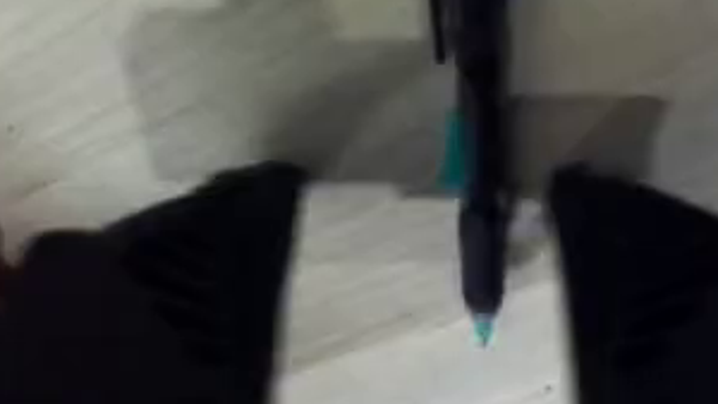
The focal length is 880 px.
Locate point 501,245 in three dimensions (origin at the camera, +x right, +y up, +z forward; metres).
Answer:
(0.034, -0.010, 0.208)

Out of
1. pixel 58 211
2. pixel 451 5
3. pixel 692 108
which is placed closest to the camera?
pixel 451 5

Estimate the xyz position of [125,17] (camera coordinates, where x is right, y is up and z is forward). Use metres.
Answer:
(-0.047, 0.038, 0.178)

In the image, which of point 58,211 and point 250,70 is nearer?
point 250,70

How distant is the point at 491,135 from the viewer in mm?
183

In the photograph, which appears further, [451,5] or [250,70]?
[250,70]

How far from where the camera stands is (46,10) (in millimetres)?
178

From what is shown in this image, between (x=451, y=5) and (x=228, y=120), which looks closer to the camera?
(x=451, y=5)

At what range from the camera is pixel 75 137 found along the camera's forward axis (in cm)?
20.2

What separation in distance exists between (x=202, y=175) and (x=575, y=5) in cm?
9.5

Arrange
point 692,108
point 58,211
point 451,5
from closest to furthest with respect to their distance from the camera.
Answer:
point 451,5 < point 692,108 < point 58,211

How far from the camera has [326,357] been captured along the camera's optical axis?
0.840 feet

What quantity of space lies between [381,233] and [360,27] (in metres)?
0.061

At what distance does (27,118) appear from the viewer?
19.9cm

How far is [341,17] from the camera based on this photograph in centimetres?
17.5

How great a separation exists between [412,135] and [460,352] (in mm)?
82

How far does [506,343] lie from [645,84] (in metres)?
0.093

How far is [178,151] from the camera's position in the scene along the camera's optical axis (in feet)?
0.666

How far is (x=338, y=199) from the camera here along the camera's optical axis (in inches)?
8.31

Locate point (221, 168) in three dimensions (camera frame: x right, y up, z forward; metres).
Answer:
(-0.032, 0.008, 0.206)

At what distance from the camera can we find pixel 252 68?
0.607 ft

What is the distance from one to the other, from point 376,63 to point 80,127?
0.070 metres

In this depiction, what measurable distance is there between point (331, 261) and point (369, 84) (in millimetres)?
58
